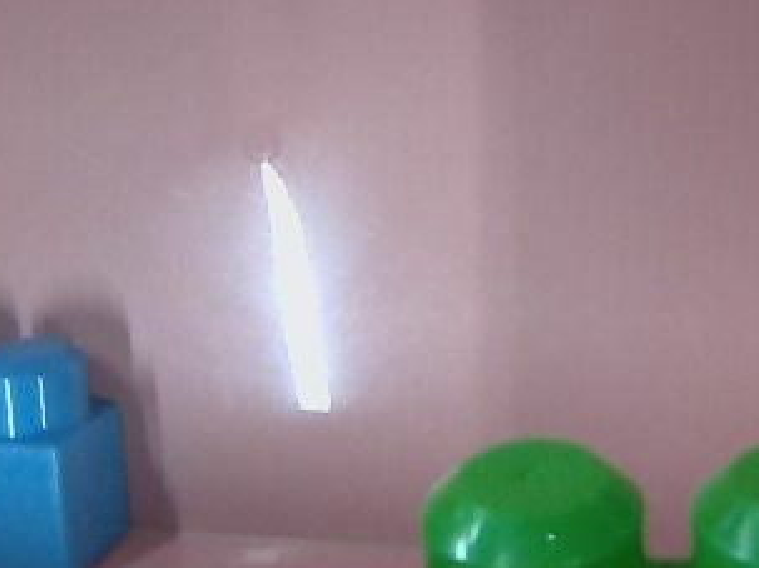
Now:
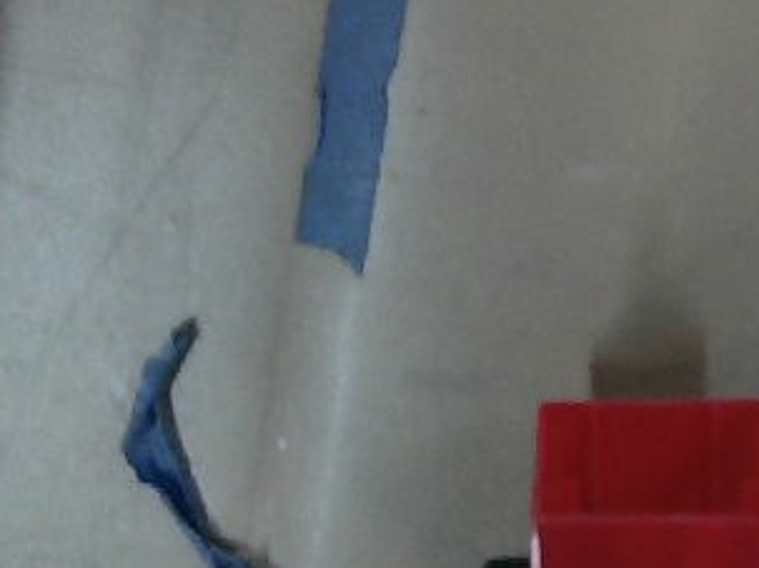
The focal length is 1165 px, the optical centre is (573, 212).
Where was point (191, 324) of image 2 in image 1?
out of view
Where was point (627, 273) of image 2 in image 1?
out of view
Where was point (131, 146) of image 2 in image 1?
out of view
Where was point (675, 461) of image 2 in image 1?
out of view
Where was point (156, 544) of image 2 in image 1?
out of view
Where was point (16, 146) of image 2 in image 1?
out of view
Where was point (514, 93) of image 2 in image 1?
out of view
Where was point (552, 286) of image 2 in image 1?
out of view
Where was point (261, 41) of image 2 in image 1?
out of view
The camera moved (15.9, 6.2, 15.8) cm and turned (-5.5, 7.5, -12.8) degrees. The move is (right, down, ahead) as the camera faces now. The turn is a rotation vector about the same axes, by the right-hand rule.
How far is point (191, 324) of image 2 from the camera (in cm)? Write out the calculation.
In image 1: out of view, so can't triangulate
Depth ≈ 16.5 cm
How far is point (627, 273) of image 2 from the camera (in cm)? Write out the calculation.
In image 1: out of view, so can't triangulate
Depth ≈ 16.1 cm
